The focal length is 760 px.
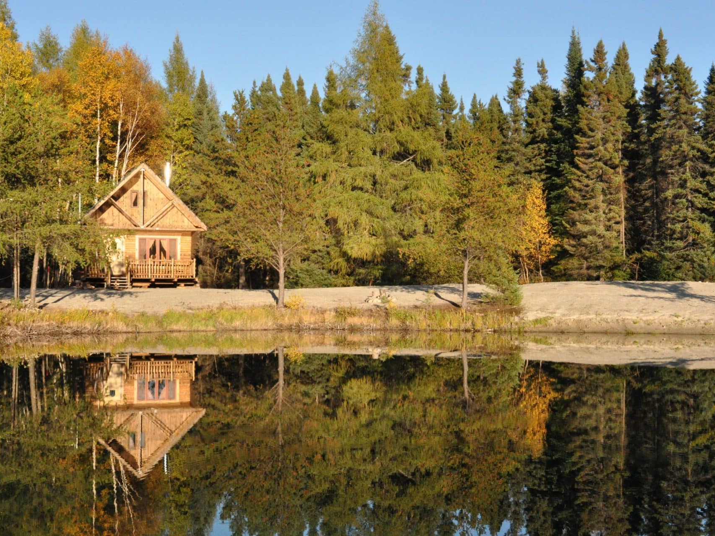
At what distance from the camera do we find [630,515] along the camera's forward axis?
10.1 m

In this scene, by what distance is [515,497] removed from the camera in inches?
427

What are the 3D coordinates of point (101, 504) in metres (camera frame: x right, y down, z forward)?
(-3.52, 3.25, 10.55)

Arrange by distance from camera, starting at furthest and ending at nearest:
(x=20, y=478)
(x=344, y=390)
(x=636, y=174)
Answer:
(x=636, y=174), (x=344, y=390), (x=20, y=478)

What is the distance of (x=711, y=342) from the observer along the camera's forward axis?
28.3m

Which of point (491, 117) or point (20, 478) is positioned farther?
point (491, 117)

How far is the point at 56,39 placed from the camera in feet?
230

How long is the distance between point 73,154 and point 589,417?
27.1m

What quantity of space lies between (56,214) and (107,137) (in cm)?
2265

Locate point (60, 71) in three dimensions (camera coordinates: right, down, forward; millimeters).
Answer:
(-21123, -13986, 54708)

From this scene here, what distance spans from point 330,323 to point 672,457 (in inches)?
811

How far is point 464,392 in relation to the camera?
18774 mm

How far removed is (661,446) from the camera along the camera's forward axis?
44.2ft

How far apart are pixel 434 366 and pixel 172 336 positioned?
12.2 m

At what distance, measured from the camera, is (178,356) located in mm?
24937

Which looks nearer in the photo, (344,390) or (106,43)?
(344,390)

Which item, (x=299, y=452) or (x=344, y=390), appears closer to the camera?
(x=299, y=452)

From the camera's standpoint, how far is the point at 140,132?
5553 centimetres

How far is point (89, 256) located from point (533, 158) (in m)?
37.1

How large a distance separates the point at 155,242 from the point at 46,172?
13.0 metres

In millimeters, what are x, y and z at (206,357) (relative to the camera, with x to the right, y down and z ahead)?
(-4876, 2912, 24782)

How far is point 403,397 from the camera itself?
1806 centimetres

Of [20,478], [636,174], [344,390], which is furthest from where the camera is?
[636,174]
